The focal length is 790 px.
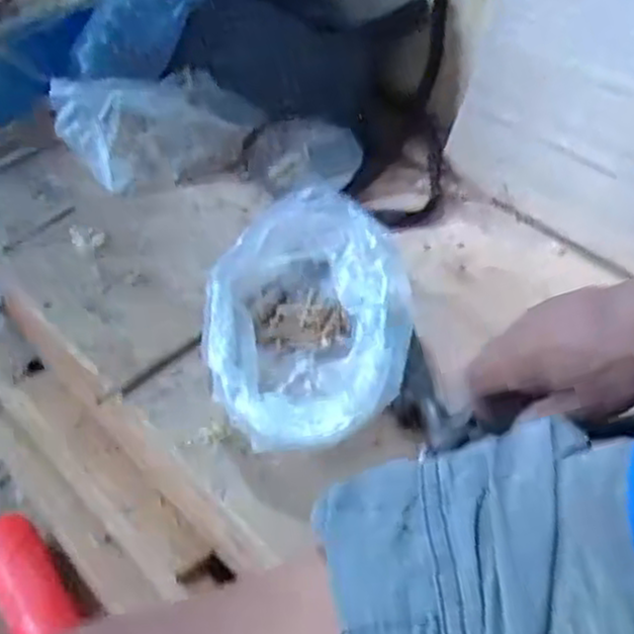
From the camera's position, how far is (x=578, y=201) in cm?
62.9

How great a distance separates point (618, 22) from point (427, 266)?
0.23 m

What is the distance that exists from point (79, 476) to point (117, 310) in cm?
12.6

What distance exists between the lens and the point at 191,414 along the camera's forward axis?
0.49 meters

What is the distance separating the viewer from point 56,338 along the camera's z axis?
54.2cm

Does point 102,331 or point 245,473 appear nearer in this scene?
point 245,473

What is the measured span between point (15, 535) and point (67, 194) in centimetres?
29.8

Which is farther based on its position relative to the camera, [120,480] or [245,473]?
[120,480]

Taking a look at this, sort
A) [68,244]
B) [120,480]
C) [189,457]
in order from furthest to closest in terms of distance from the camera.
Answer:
[68,244] > [120,480] > [189,457]

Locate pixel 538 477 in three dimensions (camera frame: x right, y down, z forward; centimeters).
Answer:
(9.5, 6.9, 34.0)

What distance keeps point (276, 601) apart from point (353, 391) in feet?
0.52

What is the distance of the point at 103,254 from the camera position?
1.967 feet

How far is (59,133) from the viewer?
0.66 m

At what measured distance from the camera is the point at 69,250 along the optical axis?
593 millimetres

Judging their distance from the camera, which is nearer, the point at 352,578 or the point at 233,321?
the point at 352,578

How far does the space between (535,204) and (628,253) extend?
8.3 cm

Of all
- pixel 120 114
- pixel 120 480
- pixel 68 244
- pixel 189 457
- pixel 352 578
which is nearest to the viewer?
pixel 352 578

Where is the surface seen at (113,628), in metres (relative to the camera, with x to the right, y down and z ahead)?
(-0.082, 0.126, 0.315)

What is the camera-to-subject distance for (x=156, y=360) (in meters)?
0.52

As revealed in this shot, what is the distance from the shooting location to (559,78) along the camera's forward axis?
2.007 feet

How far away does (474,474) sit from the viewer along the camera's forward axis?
13.83 inches

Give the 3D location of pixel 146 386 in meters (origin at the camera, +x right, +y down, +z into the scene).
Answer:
(-0.111, 0.045, 0.506)

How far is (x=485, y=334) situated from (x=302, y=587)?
0.31 meters
